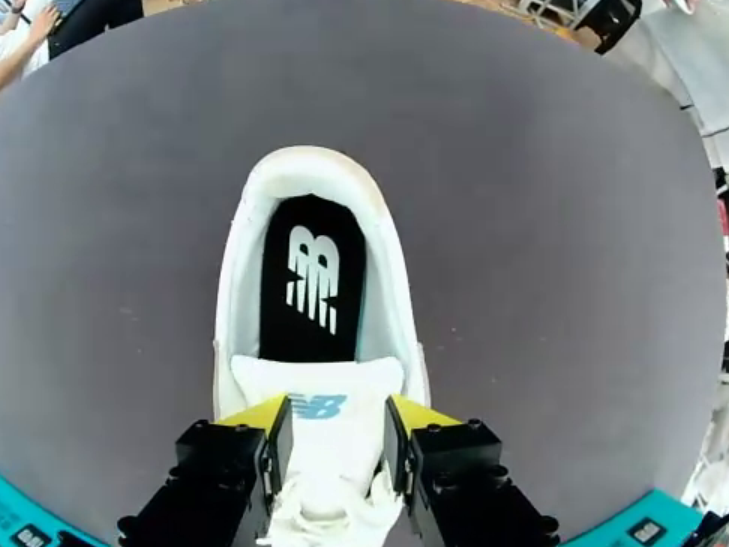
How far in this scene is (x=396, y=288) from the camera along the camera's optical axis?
0.438 feet

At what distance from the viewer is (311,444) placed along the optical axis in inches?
4.86

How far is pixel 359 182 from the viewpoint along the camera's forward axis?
11.0 centimetres

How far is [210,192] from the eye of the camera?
0.703ft

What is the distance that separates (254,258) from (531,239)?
0.215 m

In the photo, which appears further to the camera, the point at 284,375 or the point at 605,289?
the point at 605,289

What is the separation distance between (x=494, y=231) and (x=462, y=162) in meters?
0.060

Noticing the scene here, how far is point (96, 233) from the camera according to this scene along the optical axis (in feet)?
0.660

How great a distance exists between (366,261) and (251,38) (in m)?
0.247

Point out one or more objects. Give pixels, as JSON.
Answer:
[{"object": "raised tongue", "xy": [311, 396]}]

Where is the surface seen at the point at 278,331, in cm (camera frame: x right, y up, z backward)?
(-4.8, -3.3, -17.2)

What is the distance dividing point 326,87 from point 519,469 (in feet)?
1.229

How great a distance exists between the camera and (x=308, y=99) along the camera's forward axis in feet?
0.745

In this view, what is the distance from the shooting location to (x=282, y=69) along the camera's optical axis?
22.7 cm

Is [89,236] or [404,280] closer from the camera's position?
[404,280]

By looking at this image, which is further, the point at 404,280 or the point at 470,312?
the point at 470,312

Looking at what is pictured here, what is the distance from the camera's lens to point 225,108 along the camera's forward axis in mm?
220

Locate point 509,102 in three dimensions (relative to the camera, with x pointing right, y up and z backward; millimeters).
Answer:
(140, 160, -247)
